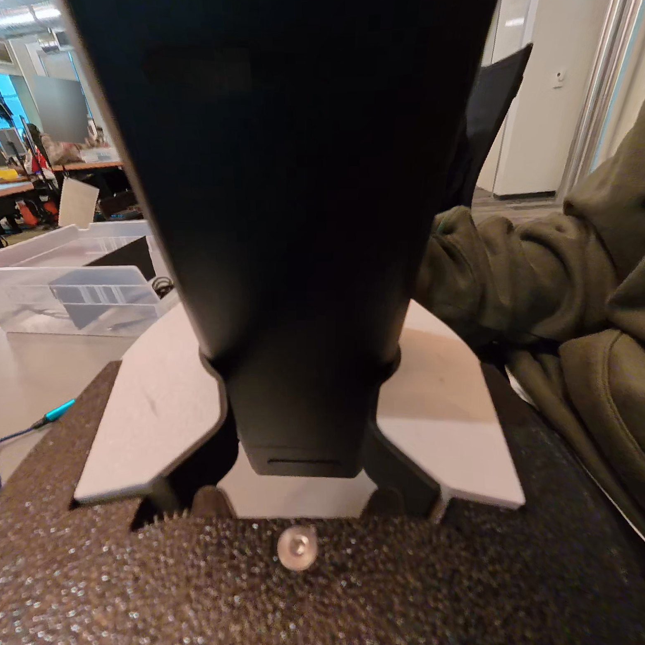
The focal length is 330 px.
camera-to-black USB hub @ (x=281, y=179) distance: 5.1 centimeters
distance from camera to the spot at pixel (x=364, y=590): 4.6 centimeters
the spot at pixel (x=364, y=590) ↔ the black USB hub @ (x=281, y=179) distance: 5.9 centimeters
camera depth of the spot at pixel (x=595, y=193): 28.5 centimeters
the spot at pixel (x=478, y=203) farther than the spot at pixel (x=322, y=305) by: 368.7 centimeters
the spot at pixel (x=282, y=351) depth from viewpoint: 7.9 centimeters
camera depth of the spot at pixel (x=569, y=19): 298.8 centimeters
